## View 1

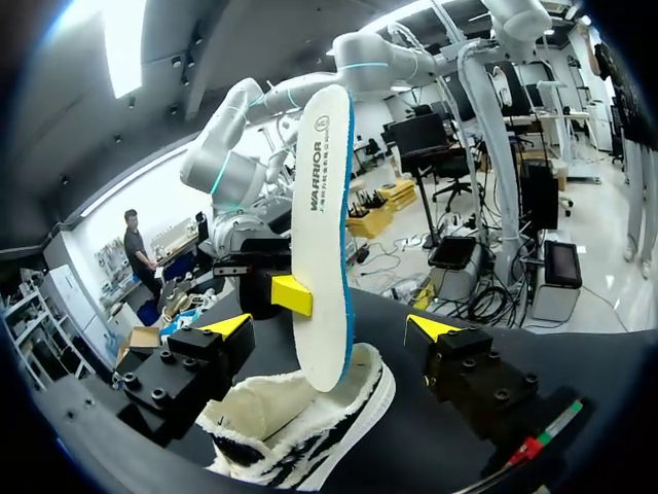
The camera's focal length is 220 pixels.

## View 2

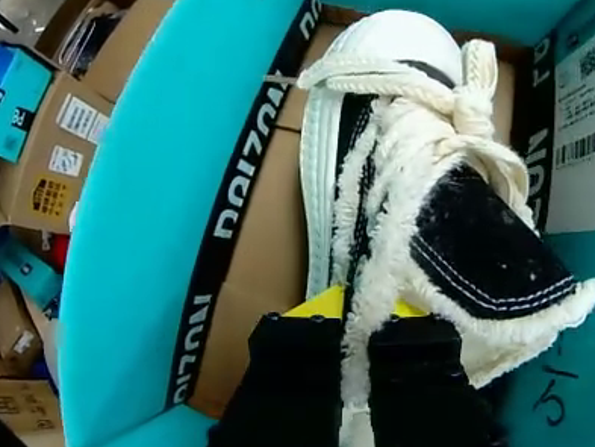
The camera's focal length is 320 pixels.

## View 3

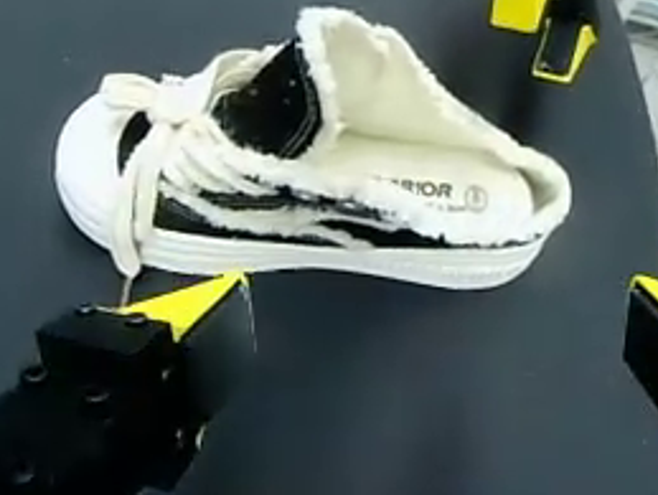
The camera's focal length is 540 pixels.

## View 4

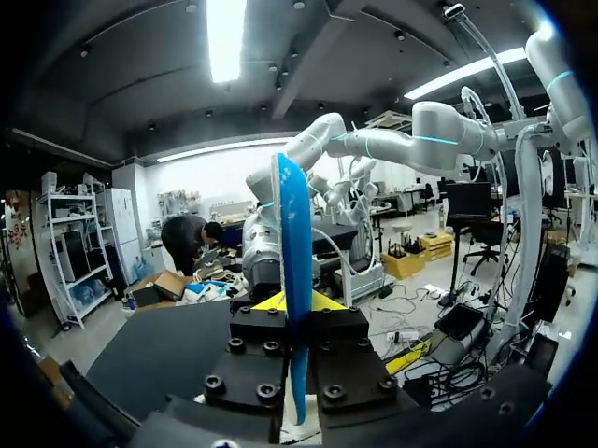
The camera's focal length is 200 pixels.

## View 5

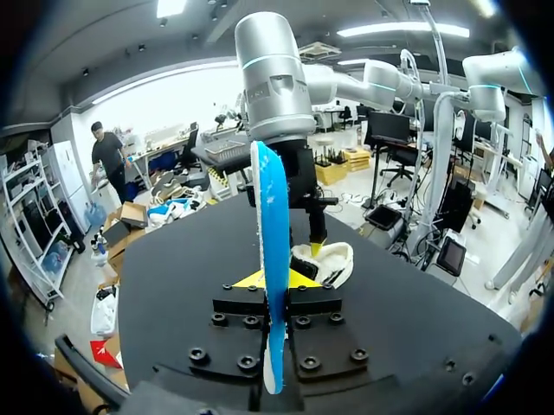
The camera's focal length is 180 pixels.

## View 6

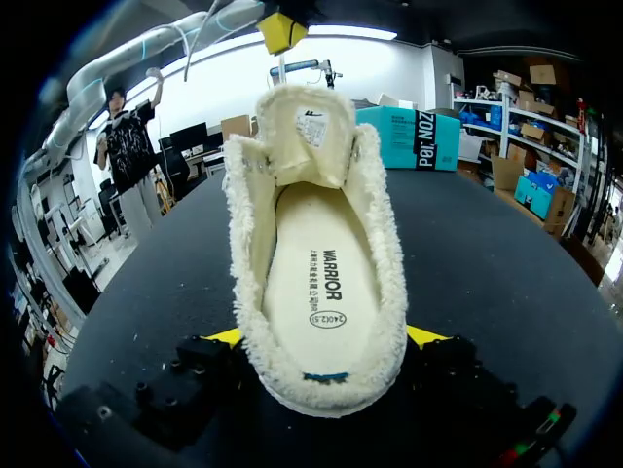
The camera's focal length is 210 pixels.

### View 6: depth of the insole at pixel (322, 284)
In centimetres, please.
10.6

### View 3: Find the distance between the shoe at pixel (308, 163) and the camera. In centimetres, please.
19.4

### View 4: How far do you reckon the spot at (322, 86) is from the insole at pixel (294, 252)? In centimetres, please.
445.1

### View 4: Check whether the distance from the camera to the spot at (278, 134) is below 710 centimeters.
yes

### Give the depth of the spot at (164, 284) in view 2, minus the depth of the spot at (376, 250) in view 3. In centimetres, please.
-9.1

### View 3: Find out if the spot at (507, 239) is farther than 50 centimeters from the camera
no

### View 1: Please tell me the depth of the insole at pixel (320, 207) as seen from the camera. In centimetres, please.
14.5

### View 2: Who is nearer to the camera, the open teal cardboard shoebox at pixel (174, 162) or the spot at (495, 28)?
open teal cardboard shoebox at pixel (174, 162)

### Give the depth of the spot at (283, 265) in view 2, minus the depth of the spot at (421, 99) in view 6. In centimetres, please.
-234.4

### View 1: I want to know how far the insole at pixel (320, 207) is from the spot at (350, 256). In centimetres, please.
183.9

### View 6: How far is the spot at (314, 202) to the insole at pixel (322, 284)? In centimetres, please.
7.0

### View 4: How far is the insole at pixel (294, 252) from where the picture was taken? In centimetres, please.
7.6

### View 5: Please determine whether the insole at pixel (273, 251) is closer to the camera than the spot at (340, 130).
yes

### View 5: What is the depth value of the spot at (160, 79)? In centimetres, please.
299.2

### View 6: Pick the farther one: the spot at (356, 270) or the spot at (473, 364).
spot at (356, 270)

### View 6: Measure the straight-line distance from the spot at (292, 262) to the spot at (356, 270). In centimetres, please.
3.7

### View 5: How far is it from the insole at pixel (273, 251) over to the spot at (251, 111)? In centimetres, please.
21.4

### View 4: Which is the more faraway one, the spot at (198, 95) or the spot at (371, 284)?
spot at (198, 95)

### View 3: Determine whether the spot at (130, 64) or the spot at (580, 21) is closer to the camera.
spot at (580, 21)

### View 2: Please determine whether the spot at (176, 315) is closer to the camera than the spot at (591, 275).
no

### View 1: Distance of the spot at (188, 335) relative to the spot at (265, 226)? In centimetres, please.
27.5

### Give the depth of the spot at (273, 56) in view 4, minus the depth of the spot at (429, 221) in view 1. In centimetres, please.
70.6

